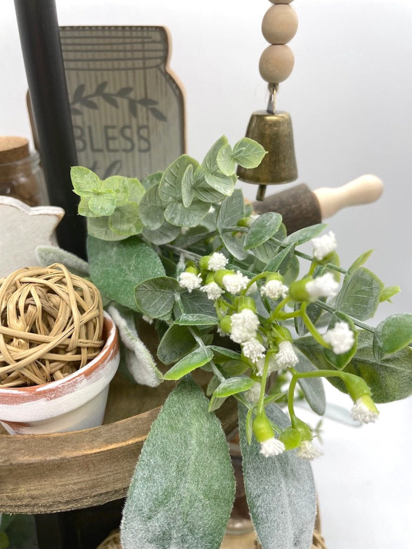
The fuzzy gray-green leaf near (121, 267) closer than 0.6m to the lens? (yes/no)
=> yes
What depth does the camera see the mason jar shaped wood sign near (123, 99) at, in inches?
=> around 12.1in
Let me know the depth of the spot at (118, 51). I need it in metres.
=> around 0.299m
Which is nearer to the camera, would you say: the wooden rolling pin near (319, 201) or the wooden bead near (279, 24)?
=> the wooden bead
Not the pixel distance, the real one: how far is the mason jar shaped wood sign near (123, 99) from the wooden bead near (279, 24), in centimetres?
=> around 8.6cm
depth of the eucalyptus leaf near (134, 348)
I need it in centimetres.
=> around 23.2cm
